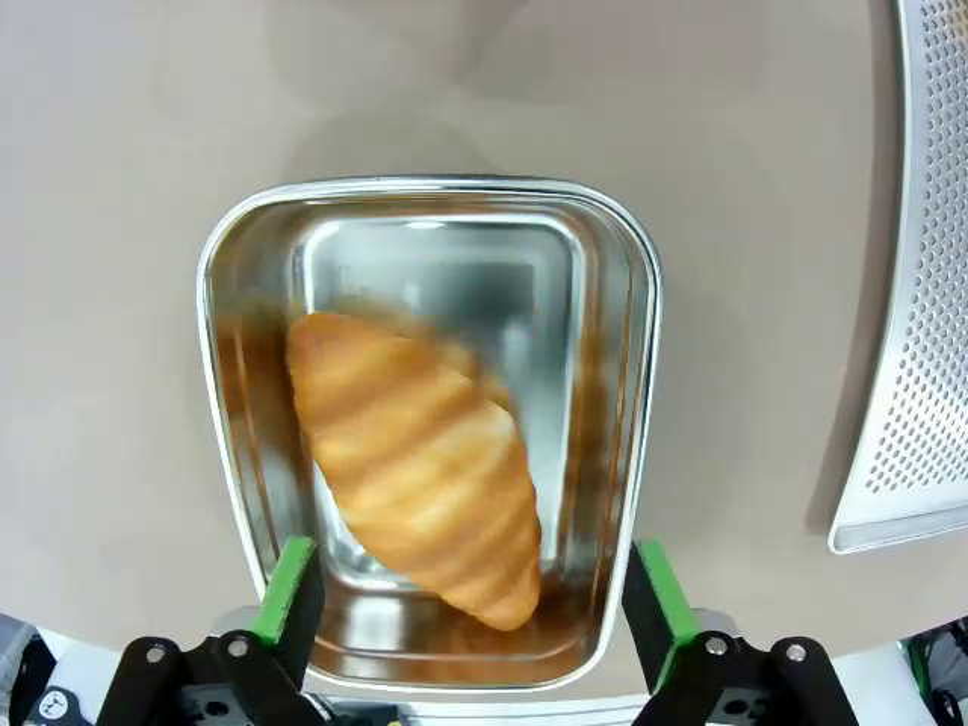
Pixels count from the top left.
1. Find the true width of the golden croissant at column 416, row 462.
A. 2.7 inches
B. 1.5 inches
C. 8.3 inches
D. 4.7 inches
A.
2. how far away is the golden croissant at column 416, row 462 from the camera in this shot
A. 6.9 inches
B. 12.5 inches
A.
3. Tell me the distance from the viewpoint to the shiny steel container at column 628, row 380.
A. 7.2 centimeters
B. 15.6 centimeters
B.
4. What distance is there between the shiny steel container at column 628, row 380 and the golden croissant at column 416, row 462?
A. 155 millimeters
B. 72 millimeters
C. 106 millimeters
B.
